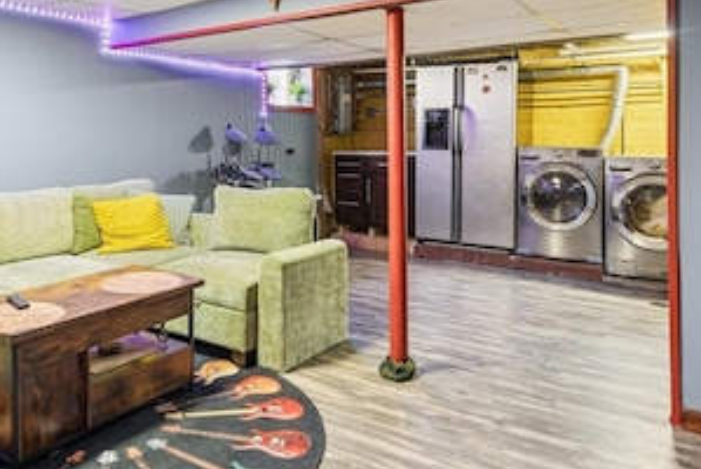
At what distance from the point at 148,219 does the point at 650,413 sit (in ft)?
10.1

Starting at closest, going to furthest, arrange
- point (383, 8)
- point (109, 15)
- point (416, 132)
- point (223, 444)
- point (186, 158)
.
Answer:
point (223, 444) → point (383, 8) → point (109, 15) → point (186, 158) → point (416, 132)

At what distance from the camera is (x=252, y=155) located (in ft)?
21.6

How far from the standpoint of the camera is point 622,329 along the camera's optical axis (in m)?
4.74

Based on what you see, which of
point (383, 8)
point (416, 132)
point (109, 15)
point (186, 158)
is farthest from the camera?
point (416, 132)

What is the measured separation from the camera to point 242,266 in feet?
12.3

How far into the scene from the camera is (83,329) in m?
2.46

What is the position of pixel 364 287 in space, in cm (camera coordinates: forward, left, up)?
(560, -6, -42)

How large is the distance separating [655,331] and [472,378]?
169 cm

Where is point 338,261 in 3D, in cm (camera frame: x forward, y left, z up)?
(393, 12, -14)

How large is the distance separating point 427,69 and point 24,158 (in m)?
4.34

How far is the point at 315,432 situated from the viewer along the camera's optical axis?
9.43 feet

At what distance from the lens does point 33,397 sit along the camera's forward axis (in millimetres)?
2313

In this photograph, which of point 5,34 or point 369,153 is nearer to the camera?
point 5,34

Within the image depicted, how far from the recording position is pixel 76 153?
441 centimetres

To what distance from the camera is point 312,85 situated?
7482 mm

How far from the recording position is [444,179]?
680cm

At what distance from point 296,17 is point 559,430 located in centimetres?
255

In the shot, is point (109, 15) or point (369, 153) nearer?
point (109, 15)

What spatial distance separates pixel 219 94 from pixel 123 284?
356 cm

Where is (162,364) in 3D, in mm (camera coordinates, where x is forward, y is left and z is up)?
(2934, 934, -621)

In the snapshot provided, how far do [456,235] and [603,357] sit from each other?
2790 millimetres

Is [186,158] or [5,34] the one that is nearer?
[5,34]
